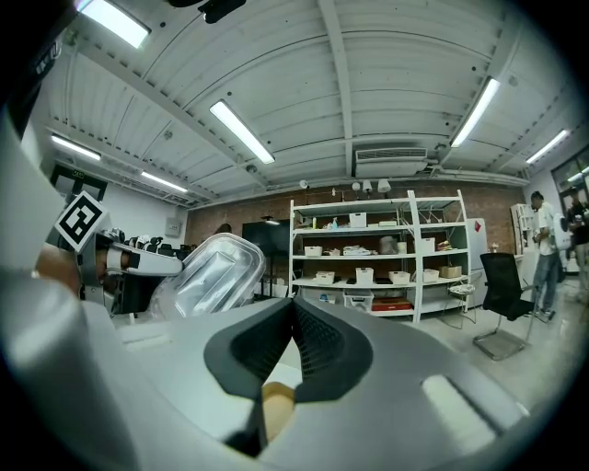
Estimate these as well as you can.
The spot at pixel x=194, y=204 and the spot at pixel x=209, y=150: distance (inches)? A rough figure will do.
about 133 in
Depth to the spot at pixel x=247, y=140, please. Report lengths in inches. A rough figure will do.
about 71 in
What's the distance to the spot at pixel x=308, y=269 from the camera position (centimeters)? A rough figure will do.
about 296 cm
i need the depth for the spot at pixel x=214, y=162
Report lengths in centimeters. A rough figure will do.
about 280 cm
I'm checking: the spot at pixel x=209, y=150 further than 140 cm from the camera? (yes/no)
yes
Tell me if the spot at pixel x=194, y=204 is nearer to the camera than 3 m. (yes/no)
no
